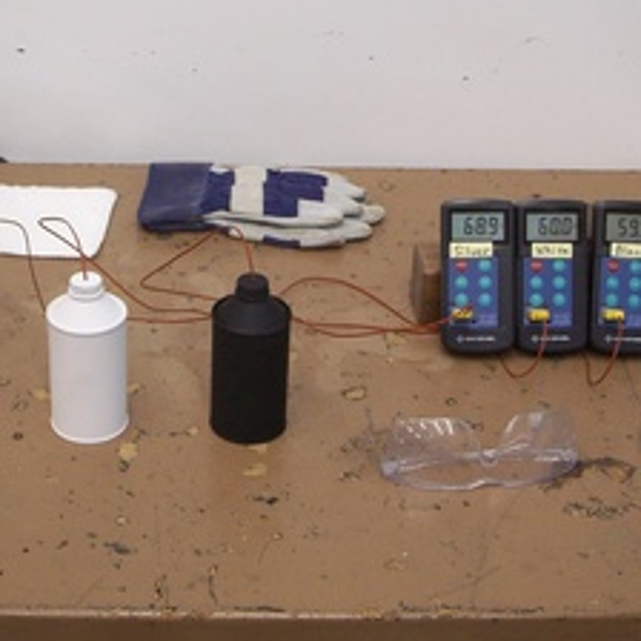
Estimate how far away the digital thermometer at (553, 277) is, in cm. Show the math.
Endpoints: (552, 199), (552, 354)
Physical size ~ 15.0 cm
Apparent size = 354 - 199 = 155 px
Focal length ~ 1470 px
Depth = focal length * physical size / apparent size = 1470 * 15.0 / 155 = 142.3 cm
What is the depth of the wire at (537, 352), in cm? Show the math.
Endpoints: (501, 369), (548, 327)
Physical size ~ 5.9 cm
Apparent size = sqrt((548 - 501)**2 + (369 - 327)**2) = 63 px
Depth = focal length * physical size / apparent size = 1470 * 5.9 / 63 = 137.7 cm
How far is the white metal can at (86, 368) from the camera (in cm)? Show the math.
Endpoints: (86, 271), (87, 444)
Physical size ~ 15.0 cm
Apparent size = sqrt((87 - 86)**2 + (444 - 271)**2) = 173 px
Depth = focal length * physical size / apparent size = 1470 * 15.0 / 173 = 127.5 cm
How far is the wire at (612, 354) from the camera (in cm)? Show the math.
Endpoints: (622, 323), (590, 386)
Physical size ~ 6.7 cm
Apparent size = sqrt((622 - 590)**2 + (386 - 323)**2) = 71 px
Depth = focal length * physical size / apparent size = 1470 * 6.7 / 71 = 138.7 cm
